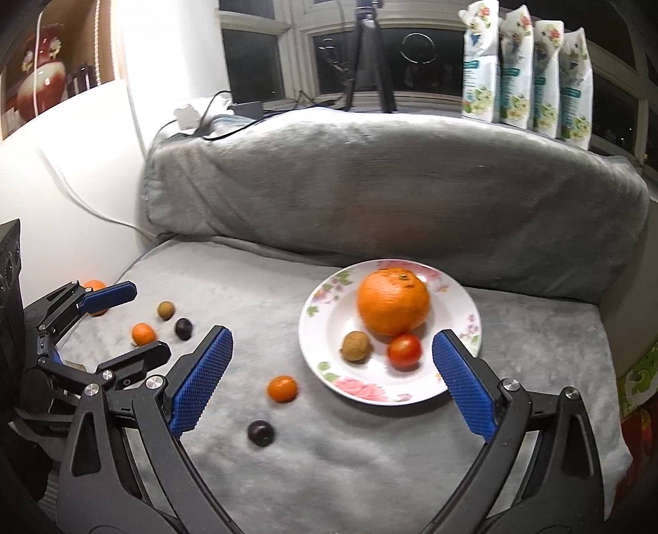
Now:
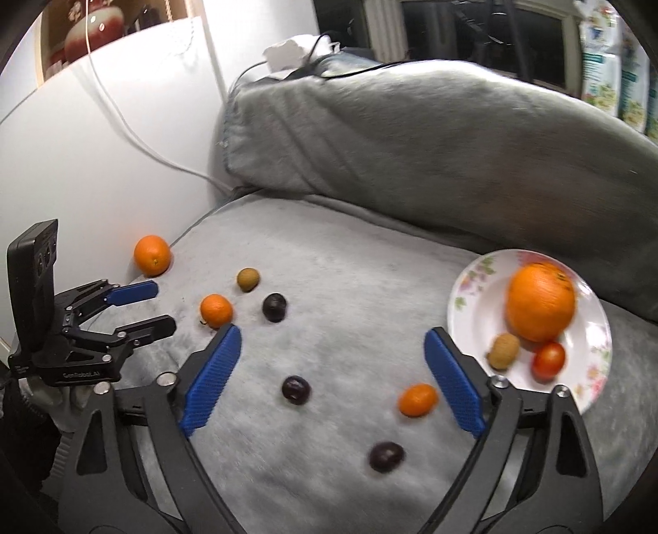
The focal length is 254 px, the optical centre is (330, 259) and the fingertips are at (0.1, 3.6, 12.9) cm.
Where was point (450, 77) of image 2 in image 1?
[295, 127]
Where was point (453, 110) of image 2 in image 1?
[297, 156]
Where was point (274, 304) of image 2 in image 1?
[181, 327]
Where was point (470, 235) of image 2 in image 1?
[338, 254]
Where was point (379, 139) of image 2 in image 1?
[251, 187]
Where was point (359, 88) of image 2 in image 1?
[232, 147]
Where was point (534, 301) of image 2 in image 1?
[372, 301]
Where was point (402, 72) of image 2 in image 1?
[262, 129]
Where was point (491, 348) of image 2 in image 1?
[342, 344]
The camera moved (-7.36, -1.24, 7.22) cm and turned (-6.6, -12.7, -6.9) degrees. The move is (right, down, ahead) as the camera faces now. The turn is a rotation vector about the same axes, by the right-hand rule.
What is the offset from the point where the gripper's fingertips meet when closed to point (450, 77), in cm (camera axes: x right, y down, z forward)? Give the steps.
Match in image 1: (295, 127)
Lens distortion: too large to triangulate
Depth ≈ 17.1 cm
Right of the camera ≈ 11.1 cm
Down from the camera ≈ -17.0 cm
Offset = (right, down, depth) − fingertips = (11.1, -17.0, 17.1) − (0.1, 3.6, 12.9) = (11.0, -20.6, 4.2) cm
Between the fingers? no
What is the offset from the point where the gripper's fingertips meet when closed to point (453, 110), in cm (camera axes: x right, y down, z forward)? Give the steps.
Match in image 1: (297, 156)
Lens distortion: too large to triangulate
Depth ≈ 18.0 cm
Right of the camera ≈ 11.1 cm
Down from the camera ≈ -13.4 cm
Offset = (right, down, depth) − fingertips = (11.1, -13.4, 18.0) − (0.1, 3.6, 12.9) = (11.0, -17.0, 5.1) cm
Between the fingers? no
